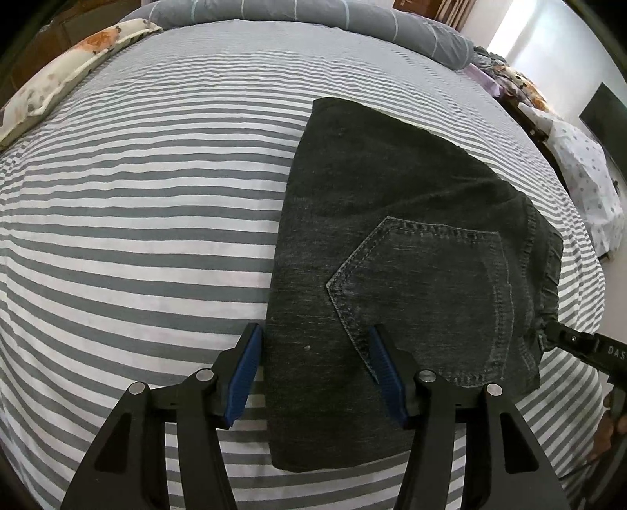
> Along the viewing direction, how far away is the grey-and-white striped sheet @ (x=137, y=215)?
(1) 21.2 cm
(2) 12.5 cm
2
> Find the distance between the surface at (x=352, y=65) and the camera.
(1) 63.7 cm
(2) 30.4 cm
2
> how far between the surface at (x=352, y=65) and the grey-and-white striped sheet @ (x=137, y=215)
(1) 25.1 cm
(2) 39.8 cm
2
> What's the distance to the surface at (x=477, y=271) from the camera position?
(1) 2.9 cm
(2) 28.0 cm
(3) 6.2 cm
(4) 13.1 cm
4
